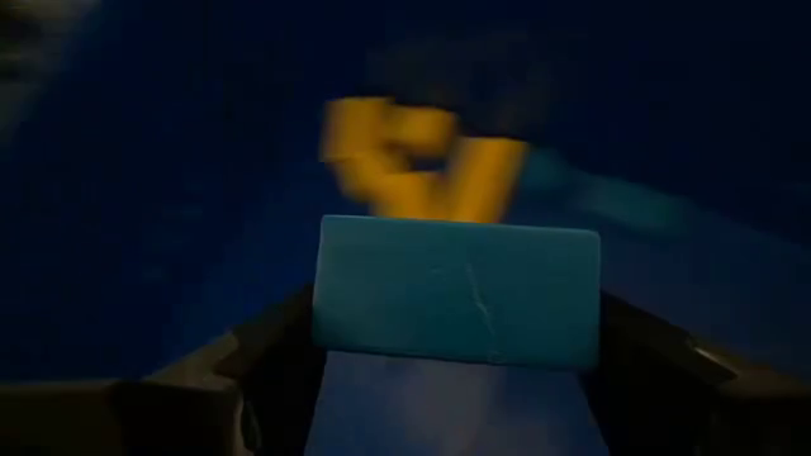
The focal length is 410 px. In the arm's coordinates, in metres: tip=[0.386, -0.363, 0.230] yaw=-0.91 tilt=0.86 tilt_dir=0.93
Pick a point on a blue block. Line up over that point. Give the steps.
Blue block: at (458, 310)
Spot straight below the gripper: (448, 299)
Gap right in the picture ≈ 0.007 m
Gap up in the picture ≈ -0.009 m
Picture right, in the arm's axes = (cos(yaw), sin(yaw)) = (cos(-0.91), sin(-0.91)) = (0.614, -0.790)
Picture up, in the arm's axes = (-sin(yaw), cos(yaw)) = (0.790, 0.614)
Move = gap right × picture right + gap up × picture up = 0.007 × (0.614, -0.790) + (-0.009) × (0.790, 0.614) = (-0.003, -0.011) m
Goal = tip + move = (0.386, -0.363) + (-0.003, -0.011) = (0.383, -0.374) m
Distance to move = √((-0.003)² + (-0.011)²) = 0.011 m
Lined up to begin with (within 0.02 m)? 0.011 < 0.02, so yes
